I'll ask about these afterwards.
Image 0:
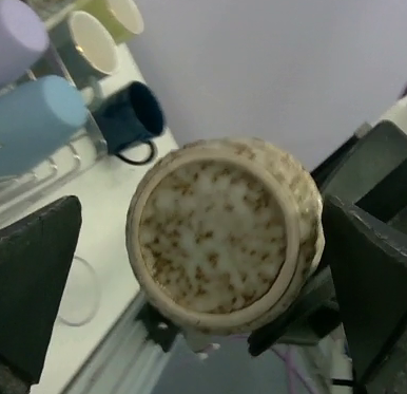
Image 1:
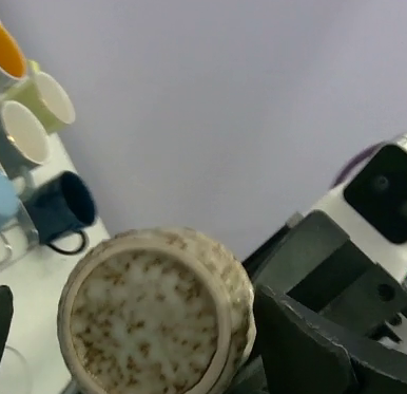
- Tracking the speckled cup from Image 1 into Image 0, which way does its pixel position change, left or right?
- right
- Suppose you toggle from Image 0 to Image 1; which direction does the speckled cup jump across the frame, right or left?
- left
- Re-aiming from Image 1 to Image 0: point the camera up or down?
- down
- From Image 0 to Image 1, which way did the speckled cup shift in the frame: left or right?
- left
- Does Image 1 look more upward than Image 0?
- yes
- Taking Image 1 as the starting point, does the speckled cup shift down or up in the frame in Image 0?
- up
